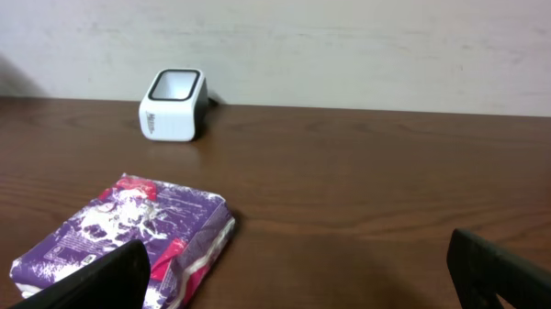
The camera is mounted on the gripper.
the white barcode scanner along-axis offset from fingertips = 37.8 cm
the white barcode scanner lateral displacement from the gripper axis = 18.3 cm to the left
